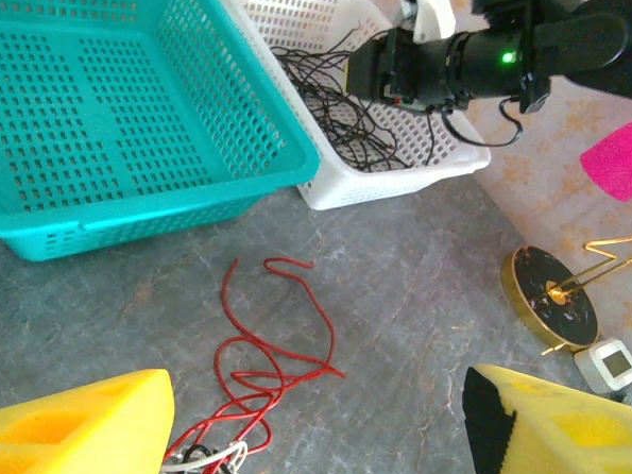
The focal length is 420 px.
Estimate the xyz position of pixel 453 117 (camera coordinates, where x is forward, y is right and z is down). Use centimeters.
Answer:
(54.6, 17.9, -15.6)

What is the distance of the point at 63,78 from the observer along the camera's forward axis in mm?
414

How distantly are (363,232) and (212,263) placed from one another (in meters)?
0.192

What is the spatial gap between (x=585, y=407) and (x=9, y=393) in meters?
0.319

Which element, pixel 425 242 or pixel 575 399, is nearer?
pixel 575 399

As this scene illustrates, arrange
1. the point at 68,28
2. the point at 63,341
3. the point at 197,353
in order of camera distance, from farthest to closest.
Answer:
the point at 68,28 → the point at 197,353 → the point at 63,341

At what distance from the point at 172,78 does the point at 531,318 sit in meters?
0.529

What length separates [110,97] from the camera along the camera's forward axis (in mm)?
428

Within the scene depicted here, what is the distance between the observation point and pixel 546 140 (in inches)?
25.85

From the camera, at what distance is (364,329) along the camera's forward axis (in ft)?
1.377

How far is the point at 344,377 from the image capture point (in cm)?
38.0

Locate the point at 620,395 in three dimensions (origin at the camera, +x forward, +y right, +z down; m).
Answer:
(0.535, 0.389, 0.203)

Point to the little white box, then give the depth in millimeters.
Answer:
[618, 368], 538 millimeters

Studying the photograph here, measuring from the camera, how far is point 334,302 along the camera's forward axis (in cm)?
42.1

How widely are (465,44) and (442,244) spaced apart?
270mm

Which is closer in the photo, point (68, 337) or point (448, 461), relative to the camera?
point (68, 337)

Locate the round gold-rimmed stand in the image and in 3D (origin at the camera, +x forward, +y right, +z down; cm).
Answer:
(549, 298), at (56.3, 31.5, 8.2)

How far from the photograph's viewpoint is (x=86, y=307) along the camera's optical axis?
31.2cm

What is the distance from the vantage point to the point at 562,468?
57 mm
